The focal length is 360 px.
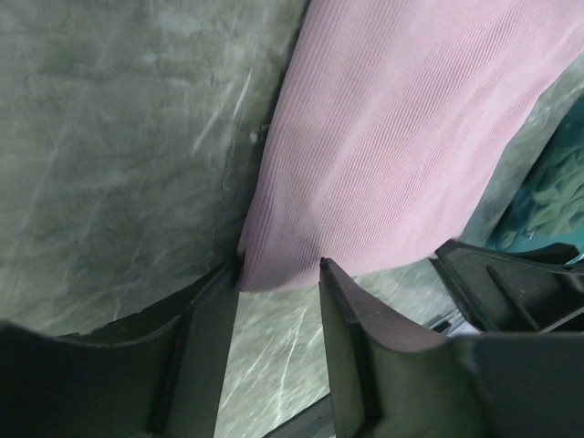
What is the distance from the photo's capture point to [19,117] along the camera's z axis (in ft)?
0.256

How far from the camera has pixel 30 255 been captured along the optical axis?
0.095m

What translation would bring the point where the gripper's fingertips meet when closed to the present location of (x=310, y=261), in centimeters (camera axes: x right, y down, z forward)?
(1.5, 0.0, 1.1)

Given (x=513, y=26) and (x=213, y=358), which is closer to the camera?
(x=213, y=358)

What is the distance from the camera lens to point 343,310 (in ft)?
0.292

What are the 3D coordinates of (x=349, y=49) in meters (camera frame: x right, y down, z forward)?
(0.019, -0.056, 0.115)

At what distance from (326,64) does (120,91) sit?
0.062 m

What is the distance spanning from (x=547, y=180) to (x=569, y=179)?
34mm

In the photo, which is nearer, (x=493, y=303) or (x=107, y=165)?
(x=107, y=165)

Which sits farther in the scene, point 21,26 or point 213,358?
point 213,358

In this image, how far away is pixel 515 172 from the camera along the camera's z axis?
0.353 m

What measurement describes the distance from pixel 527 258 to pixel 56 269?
12.40 inches

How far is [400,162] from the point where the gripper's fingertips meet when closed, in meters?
0.073

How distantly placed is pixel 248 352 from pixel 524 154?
0.315 meters

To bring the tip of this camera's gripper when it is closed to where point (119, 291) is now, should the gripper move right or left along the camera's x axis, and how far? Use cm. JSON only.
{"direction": "left", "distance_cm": 5.2}

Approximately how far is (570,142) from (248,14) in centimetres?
39.3

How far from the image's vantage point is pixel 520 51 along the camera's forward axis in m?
0.170

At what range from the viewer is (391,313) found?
8.9 cm

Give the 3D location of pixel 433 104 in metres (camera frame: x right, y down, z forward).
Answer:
(0.062, -0.051, 0.154)

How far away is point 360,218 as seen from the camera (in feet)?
0.543

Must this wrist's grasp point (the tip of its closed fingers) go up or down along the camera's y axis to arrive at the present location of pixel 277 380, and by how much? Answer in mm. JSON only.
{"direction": "down", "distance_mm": 94}

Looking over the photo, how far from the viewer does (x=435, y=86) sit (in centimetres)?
14.8

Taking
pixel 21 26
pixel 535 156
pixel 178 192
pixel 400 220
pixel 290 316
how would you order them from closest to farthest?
1. pixel 21 26
2. pixel 178 192
3. pixel 400 220
4. pixel 290 316
5. pixel 535 156

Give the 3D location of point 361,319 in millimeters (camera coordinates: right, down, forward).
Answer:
(16, 23, 82)

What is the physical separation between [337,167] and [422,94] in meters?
0.049

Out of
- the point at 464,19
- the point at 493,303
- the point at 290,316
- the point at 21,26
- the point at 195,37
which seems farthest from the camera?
the point at 493,303

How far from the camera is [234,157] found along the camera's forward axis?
0.122 meters
